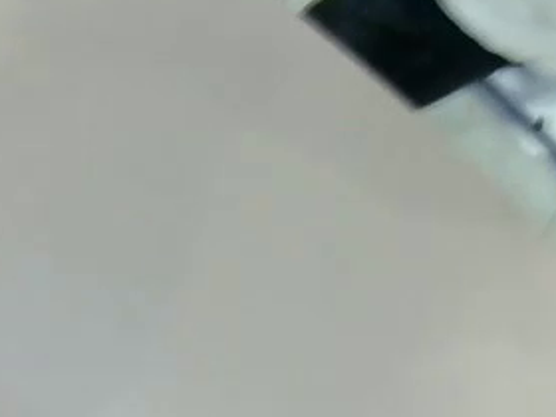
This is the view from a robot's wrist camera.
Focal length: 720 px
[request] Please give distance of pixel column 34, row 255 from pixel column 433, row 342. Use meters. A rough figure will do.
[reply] 0.26 m
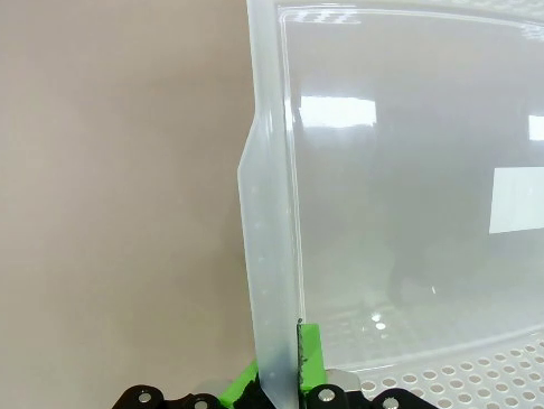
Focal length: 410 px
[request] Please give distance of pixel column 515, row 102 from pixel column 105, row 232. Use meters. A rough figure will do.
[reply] 0.26 m
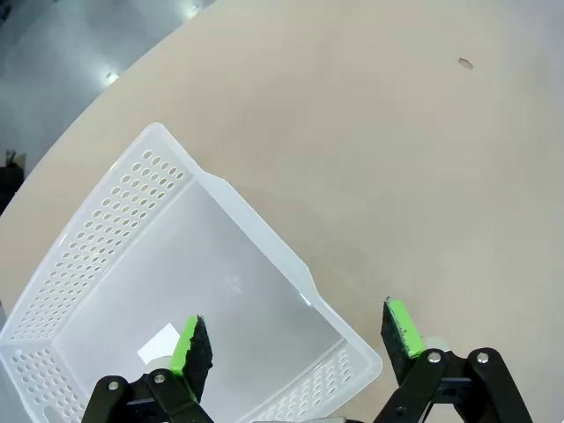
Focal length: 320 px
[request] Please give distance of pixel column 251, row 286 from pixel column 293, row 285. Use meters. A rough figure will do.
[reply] 0.03 m
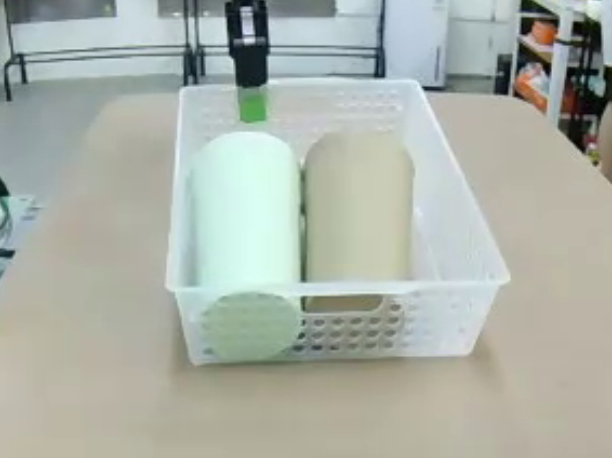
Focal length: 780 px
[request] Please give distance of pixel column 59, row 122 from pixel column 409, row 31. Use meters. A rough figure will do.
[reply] 1.80 m
